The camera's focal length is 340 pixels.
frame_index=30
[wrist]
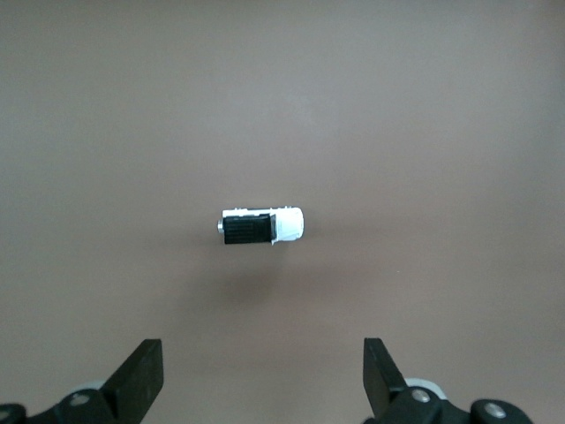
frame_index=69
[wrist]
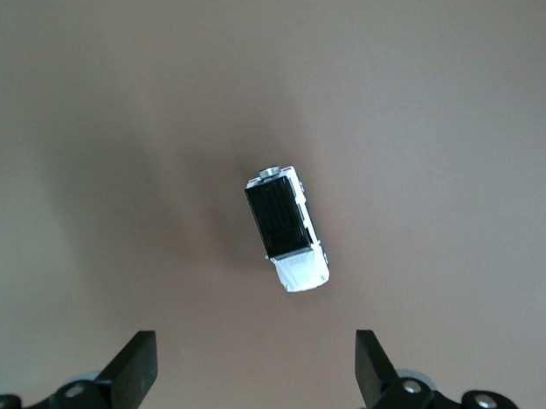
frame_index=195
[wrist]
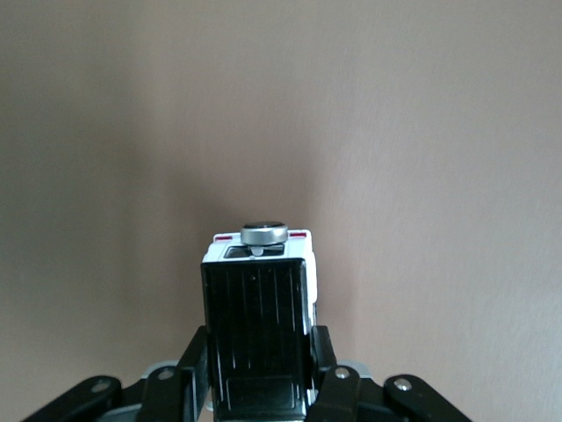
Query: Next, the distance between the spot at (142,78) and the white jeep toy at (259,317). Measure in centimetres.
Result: The real-world distance between the spot at (142,78) and the white jeep toy at (259,317) is approximately 13.6 cm.
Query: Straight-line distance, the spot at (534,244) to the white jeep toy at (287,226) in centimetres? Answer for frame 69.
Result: The real-world distance between the spot at (534,244) and the white jeep toy at (287,226) is approximately 23.9 cm.
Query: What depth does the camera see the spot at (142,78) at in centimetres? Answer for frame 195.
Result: The spot at (142,78) lies at roughly 17.6 cm from the camera.
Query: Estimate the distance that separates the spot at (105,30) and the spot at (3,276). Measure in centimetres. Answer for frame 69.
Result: The distance separating the spot at (105,30) and the spot at (3,276) is roughly 33.0 cm.
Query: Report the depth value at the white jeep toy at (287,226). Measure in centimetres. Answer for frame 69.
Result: Seen from the camera, the white jeep toy at (287,226) lies at a depth of 30.7 cm.
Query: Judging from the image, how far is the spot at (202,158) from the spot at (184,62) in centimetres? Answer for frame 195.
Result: In the real scene, the spot at (202,158) and the spot at (184,62) are separated by 5.0 cm, point to point.
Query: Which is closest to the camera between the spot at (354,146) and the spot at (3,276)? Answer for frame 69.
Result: The spot at (354,146) and the spot at (3,276) differ in depth, and the closer of them is the spot at (354,146).
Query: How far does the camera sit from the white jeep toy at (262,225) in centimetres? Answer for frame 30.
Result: The range from the camera to the white jeep toy at (262,225) is 50.5 cm.
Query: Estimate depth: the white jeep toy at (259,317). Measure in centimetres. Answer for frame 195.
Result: From the lens, the white jeep toy at (259,317) is about 12.7 cm away.
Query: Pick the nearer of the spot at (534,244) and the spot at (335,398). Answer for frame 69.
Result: The spot at (534,244) and the spot at (335,398) differ in depth, and the closer of them is the spot at (534,244).
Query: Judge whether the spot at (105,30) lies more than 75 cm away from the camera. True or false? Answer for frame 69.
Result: false
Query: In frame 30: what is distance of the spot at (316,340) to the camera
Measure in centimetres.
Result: The spot at (316,340) has a depth from the camera of 58.9 cm.
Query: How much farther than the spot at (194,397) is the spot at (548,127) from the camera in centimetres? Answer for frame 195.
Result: Relative to the spot at (194,397), the spot at (548,127) is further back by 4.3 cm.
